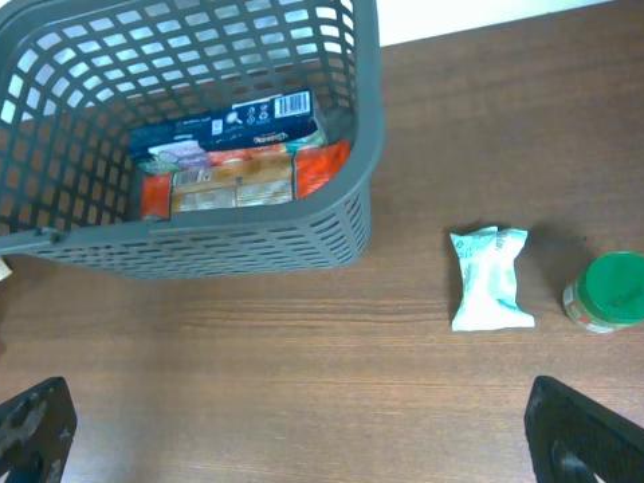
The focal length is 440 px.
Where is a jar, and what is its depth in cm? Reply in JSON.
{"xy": [616, 297], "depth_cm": 39.8}
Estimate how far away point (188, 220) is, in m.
0.32
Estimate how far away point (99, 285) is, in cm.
66.5
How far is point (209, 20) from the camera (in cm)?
48.7
